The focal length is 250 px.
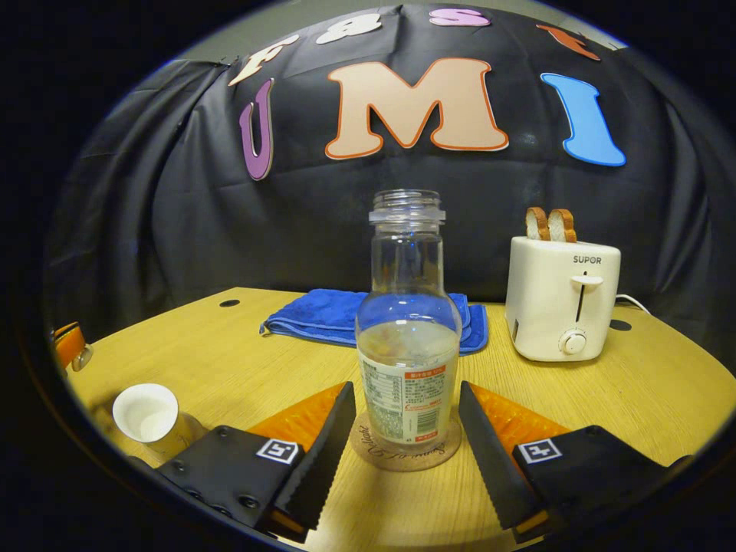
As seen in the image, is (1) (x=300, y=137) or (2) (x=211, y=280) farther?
(2) (x=211, y=280)

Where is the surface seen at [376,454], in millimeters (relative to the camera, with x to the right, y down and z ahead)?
(-2, 142, 131)

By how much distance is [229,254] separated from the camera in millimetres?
712

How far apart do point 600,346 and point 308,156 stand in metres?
0.695

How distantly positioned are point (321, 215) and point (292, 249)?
133 mm

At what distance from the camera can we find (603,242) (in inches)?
13.01

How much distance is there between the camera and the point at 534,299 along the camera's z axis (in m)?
0.227

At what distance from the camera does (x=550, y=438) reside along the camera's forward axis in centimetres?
5.3

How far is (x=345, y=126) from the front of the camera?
46.7 centimetres

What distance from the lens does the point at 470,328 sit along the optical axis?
12.62 inches

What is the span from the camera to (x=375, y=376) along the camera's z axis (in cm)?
11.6

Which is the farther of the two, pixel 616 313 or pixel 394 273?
pixel 616 313

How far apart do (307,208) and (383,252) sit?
506 mm

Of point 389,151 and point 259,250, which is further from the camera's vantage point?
point 259,250

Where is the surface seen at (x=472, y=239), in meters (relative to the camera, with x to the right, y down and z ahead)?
(0.202, -0.083, 0.445)

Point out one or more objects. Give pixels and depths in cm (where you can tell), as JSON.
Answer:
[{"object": "clear water bottle", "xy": [409, 346]}, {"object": "white toaster", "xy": [564, 302], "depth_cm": 20.2}, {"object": "teacup", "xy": [144, 415]}, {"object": "round cork coaster", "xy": [400, 461], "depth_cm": 12.3}]

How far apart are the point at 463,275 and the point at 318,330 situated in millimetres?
307

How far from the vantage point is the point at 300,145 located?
0.520 metres
